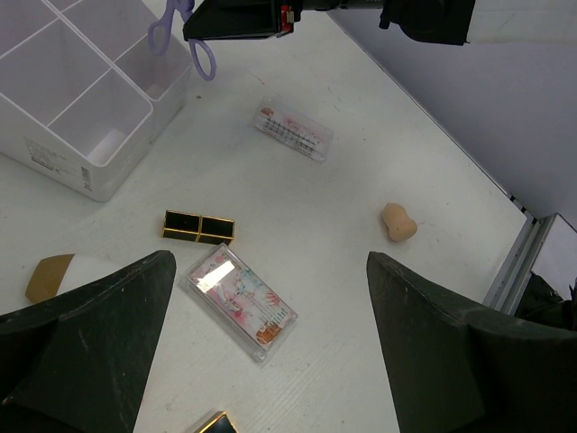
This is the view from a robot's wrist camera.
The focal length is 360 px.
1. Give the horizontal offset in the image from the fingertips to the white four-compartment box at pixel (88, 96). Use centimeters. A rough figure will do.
left by 17
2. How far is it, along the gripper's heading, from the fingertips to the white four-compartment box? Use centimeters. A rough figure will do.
21
